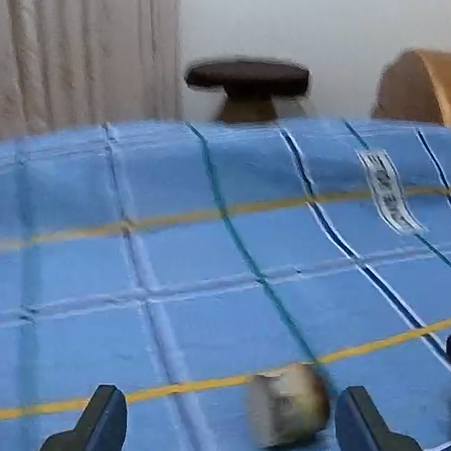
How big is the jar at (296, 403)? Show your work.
Actual size: about 3.8 cm
Opposite edges: (248, 417), (330, 394)
Apparent size = sqrt((330 - 248)^2 + (417 - 394)^2) = 85 px
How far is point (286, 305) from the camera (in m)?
0.272
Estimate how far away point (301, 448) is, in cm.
19.1
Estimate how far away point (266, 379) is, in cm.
18.9
